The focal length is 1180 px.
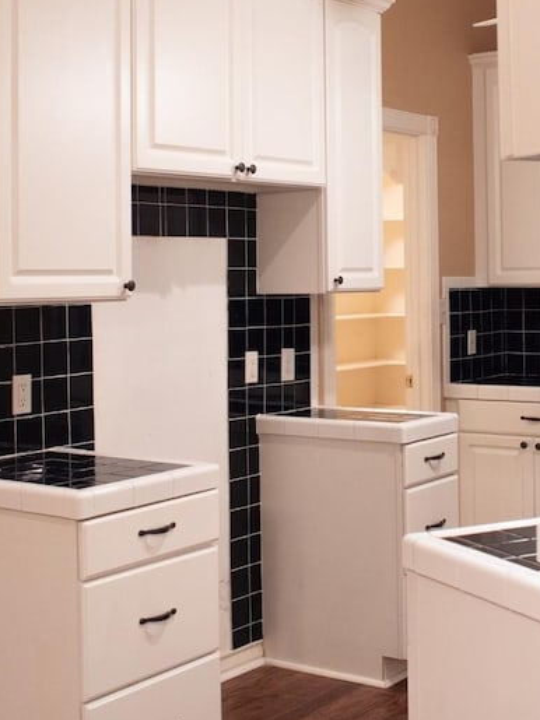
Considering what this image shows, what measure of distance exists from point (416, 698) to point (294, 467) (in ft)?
6.69

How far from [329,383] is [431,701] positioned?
8.20 feet

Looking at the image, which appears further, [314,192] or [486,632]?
[314,192]

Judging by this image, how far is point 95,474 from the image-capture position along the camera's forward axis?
3.20 meters

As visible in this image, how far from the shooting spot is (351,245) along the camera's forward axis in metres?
4.35

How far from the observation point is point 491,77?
217 inches

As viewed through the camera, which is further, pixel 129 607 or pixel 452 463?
pixel 452 463

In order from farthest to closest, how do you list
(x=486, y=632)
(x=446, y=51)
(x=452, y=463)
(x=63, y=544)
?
(x=446, y=51) → (x=452, y=463) → (x=63, y=544) → (x=486, y=632)

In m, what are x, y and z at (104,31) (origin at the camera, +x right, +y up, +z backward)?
(-0.46, 0.92, -3.28)

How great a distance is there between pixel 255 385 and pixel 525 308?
205cm

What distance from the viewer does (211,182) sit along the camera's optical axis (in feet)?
12.8

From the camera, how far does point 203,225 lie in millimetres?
4138

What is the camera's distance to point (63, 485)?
305cm

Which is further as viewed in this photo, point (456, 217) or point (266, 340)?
point (456, 217)

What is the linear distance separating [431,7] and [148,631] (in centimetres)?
331

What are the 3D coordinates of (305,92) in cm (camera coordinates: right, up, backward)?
(12, 93, -406)

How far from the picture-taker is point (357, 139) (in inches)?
170

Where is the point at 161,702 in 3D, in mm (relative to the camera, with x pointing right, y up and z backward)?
(-281, -893, -3192)

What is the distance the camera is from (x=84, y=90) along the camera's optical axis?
323 centimetres

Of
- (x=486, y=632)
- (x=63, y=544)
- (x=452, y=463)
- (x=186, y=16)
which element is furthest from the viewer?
(x=452, y=463)

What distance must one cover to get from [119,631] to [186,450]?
113cm

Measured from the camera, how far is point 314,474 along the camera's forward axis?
428 cm

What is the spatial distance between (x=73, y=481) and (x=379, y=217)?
6.03 ft
